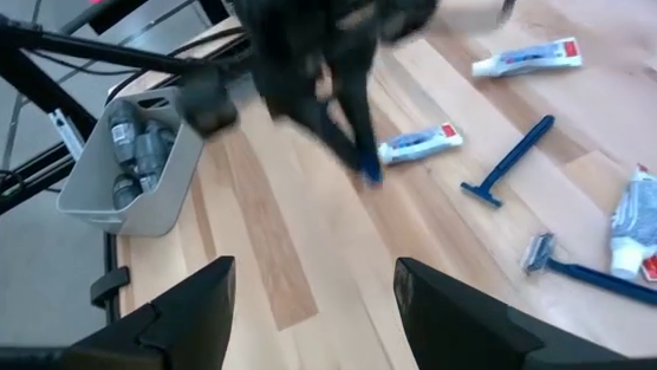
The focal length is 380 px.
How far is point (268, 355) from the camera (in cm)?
37.7
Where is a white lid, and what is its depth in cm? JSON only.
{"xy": [626, 255], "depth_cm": 29.2}
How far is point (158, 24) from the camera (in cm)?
266.6
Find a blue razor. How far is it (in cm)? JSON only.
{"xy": [482, 192], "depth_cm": 36.7}
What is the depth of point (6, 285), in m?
1.982
